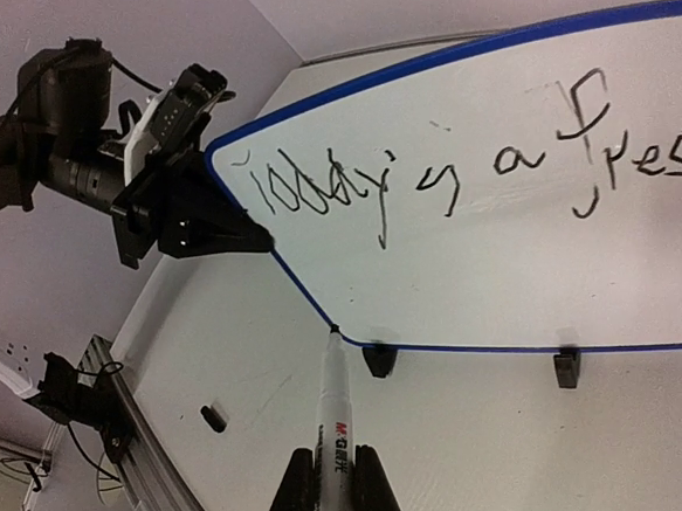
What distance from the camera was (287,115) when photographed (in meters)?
0.198

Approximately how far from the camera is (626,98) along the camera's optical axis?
0.121 meters

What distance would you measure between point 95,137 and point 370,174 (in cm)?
21.1

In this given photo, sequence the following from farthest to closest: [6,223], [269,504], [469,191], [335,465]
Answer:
[6,223] > [269,504] > [469,191] > [335,465]

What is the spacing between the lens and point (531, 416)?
0.825 feet

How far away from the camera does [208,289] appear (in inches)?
22.68

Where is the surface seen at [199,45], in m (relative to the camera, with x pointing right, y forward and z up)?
(-0.286, 0.712, 0.430)

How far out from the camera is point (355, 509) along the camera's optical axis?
77 millimetres

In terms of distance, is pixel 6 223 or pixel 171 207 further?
pixel 6 223

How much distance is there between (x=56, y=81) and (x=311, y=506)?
0.932ft

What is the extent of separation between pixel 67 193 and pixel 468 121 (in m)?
0.288

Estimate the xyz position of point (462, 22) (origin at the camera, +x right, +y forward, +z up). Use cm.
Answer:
(19.3, 54.8, 36.9)

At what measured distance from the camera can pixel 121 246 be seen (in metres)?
0.257

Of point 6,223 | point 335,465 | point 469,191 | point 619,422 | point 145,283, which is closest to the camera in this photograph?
point 335,465

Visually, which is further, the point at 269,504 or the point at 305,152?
the point at 269,504

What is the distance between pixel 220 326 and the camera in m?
0.513

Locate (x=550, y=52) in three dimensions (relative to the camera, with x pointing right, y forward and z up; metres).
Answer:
(0.078, 0.123, 0.076)

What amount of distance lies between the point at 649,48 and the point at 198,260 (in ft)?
2.118

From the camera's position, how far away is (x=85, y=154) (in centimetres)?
25.2

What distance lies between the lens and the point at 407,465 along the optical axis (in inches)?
11.18

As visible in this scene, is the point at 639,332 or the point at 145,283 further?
the point at 145,283

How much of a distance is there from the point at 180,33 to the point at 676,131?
0.820 meters

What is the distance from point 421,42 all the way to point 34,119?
59.3 centimetres
